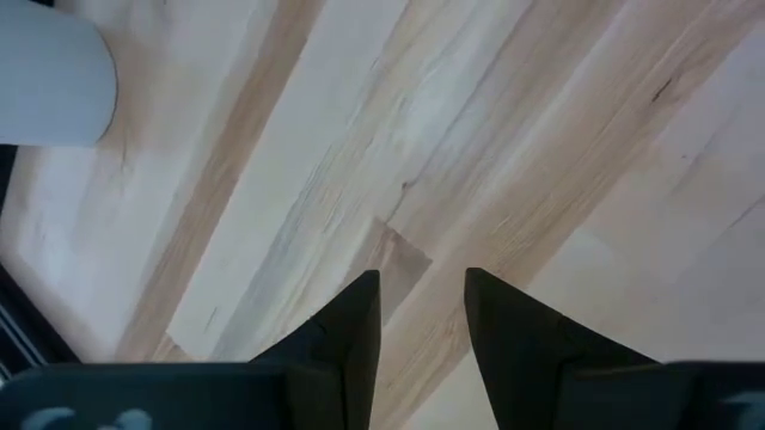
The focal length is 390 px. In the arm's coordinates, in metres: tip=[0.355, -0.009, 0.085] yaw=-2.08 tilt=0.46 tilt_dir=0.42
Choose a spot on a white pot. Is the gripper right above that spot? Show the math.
White pot: pixel (56, 65)
Going straight down, the gripper lands at: (475, 242)
Gap right in the picture ≈ -0.268 m
Gap up in the picture ≈ 0.110 m
Picture right, in the arm's axes = (cos(yaw), sin(yaw)) = (cos(-2.08), sin(-2.08)) = (-0.487, -0.873)
Picture up, in the arm's axes = (-sin(yaw), cos(yaw)) = (0.873, -0.487)
Move = gap right * picture right + gap up * picture up = -0.268 * (-0.487, -0.873) + 0.110 * (0.873, -0.487) = (0.227, 0.180) m
New position = tip + move = (0.355, -0.009) + (0.227, 0.180) = (0.582, 0.171) m
Distance to move = sqrt(0.227^2 + 0.180^2) = 0.290 m
Lined up (within 0.02 m)? 0.290 >= 0.02, so no
